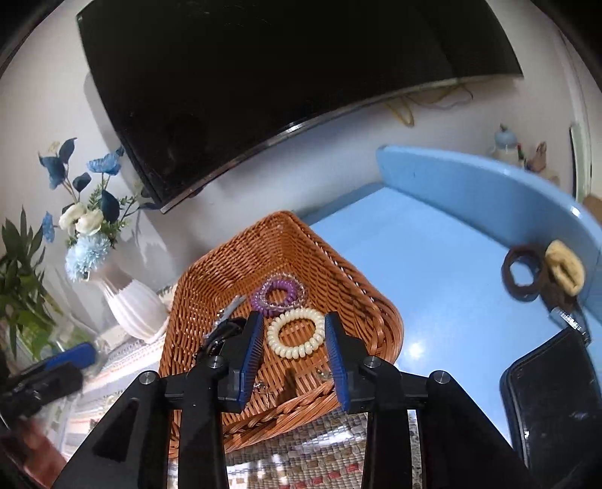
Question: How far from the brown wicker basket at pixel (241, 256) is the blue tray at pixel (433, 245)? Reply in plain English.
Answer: About 26.3 centimetres.

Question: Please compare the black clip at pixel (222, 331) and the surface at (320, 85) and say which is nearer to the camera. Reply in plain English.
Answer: The black clip at pixel (222, 331) is in front.

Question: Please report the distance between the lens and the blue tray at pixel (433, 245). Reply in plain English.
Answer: Somewhere near 23.1 centimetres.

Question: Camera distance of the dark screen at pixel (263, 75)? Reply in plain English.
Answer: 24.3 centimetres from the camera.

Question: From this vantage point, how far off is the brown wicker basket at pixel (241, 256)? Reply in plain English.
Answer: The camera is 34.3 centimetres from the brown wicker basket at pixel (241, 256).

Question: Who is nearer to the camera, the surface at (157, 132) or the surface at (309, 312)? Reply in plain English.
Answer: The surface at (309, 312) is closer.

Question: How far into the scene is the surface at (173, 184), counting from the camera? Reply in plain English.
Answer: 29.3 centimetres from the camera.

